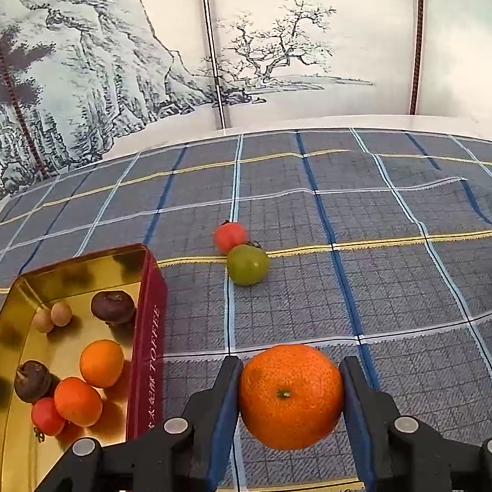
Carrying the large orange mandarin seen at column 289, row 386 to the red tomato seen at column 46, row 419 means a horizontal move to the left in the frame.
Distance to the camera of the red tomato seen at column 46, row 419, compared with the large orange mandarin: farther.
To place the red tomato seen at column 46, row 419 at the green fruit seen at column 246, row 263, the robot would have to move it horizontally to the right in the image.
